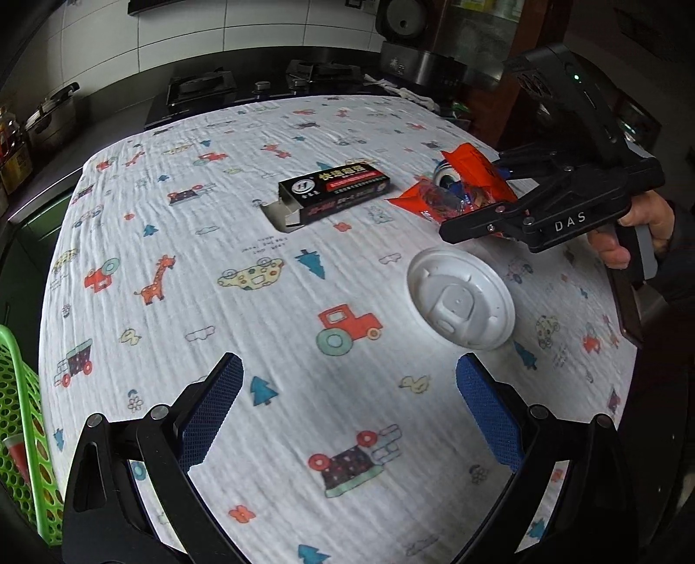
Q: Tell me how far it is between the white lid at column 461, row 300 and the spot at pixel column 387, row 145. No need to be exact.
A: 0.28 m.
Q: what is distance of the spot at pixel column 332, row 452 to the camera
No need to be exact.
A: 0.13 m.
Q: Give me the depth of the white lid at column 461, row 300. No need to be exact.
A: 0.21 m.
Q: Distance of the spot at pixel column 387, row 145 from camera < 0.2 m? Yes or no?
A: No.
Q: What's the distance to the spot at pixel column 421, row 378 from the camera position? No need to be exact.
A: 0.16 m.
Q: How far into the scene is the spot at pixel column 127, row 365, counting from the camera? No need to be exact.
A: 0.13 m.
